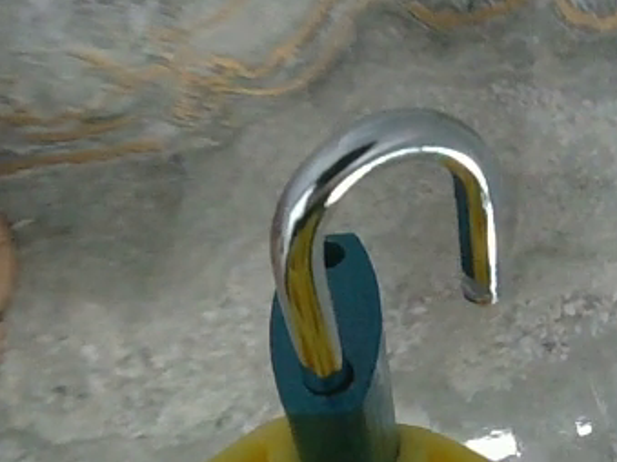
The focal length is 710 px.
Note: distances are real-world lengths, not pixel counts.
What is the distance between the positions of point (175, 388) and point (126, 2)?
68 mm

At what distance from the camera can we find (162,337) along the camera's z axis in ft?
0.423

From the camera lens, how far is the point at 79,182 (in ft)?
0.408

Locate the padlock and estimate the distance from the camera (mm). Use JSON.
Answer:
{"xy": [335, 373], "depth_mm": 70}

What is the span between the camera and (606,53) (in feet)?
0.342

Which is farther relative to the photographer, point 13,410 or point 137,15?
point 13,410

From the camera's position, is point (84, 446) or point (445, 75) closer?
point (445, 75)

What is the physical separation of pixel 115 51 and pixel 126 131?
0.044ft

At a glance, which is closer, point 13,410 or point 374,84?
point 374,84

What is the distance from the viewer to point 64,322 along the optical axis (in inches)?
5.18

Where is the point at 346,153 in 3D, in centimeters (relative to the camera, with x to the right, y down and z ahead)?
(0.3, -0.7, 6.1)

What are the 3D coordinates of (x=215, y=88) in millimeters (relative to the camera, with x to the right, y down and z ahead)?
(-15, -23, 116)

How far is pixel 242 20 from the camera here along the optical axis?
4.43 inches

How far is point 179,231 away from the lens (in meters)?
0.123

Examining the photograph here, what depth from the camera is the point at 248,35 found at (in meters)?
0.113

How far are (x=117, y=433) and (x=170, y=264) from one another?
3.5 centimetres

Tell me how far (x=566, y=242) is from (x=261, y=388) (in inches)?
2.29

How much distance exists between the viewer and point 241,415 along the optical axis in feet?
0.427
